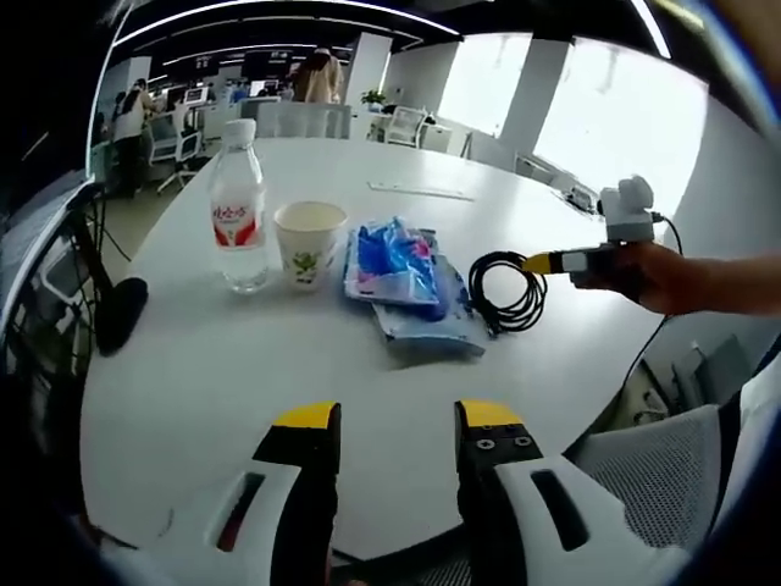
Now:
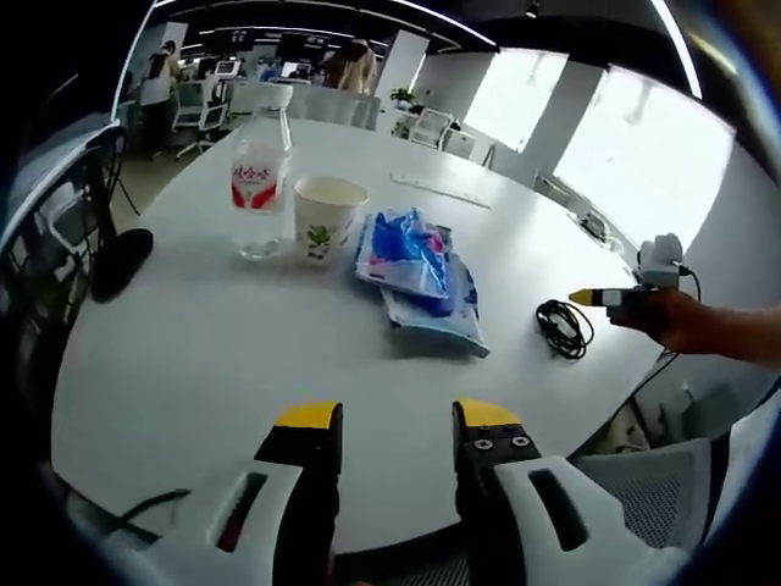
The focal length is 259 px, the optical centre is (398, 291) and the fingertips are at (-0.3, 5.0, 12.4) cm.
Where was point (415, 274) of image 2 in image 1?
[403, 285]
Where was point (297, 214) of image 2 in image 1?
[280, 243]
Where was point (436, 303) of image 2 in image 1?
[428, 309]
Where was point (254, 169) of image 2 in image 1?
[231, 208]
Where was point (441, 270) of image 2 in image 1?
[429, 275]
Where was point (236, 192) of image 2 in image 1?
[218, 232]
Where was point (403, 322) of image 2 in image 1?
[397, 334]
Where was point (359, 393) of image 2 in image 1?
[360, 407]
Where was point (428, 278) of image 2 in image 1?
[417, 287]
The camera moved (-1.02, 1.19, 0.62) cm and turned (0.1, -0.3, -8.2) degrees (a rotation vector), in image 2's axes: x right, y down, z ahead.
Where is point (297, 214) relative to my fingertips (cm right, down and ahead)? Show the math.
In image 1: (280, 243)
Lens distortion: too large to triangulate
Depth by eye ≈ 22.6 cm
Right of the camera ≈ -9.7 cm
Down from the camera ≈ -7.3 cm
From the fingertips = (right, down, depth) - fingertips = (-9.7, -7.3, 22.6) - (-0.3, 5.0, 12.4) = (-9.4, -12.3, 10.2) cm
Is that point where the fingertips would close? no
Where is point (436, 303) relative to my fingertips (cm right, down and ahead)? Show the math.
In image 1: (428, 309)
Lens distortion: small
Corrected for the turn = (428, 309) rotated by (-0.1, 0.3, 8.2) degrees = (426, 314)
Disparity in y = 314 - 303 = 11 px
Pixels from centre = 314 - 291 = 23 px
Depth = (focal length × move down - pixels from centre × move ahead) / disparity = (259 × 1.19 - 23 × 0.62) / 11 = (308.21 - 14.26) / 11 = 293.95 / 11 = 26.7 cm
Right of the camera = (x - centre x) × depth / focal length = (436 - 398) × 26.7 / 259 = 3.9 cm
Down from the camera = (y - centre y) × depth / focal length = (303 - 291) × 26.7 / 259 = 1.2 cm
From the fingertips = (right, down, depth) - fingertips = (3.9, 1.2, 26.7) - (-0.3, 5.0, 12.4) = (4.2, -3.8, 14.3) cm
Is that point where the fingertips would close? no
